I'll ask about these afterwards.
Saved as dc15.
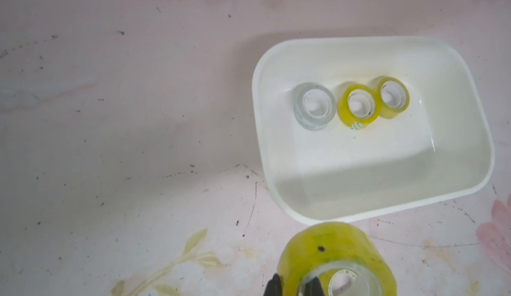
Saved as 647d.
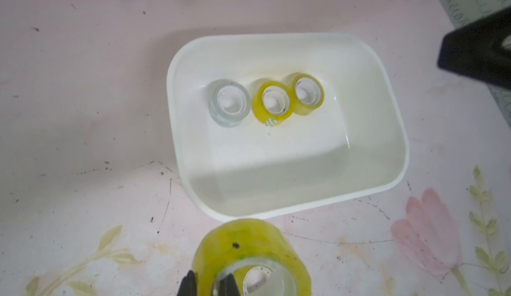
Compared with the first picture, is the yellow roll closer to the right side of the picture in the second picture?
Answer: no
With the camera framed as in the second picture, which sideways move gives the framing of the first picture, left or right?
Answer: left
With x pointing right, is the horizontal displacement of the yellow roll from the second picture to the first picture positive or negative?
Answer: positive
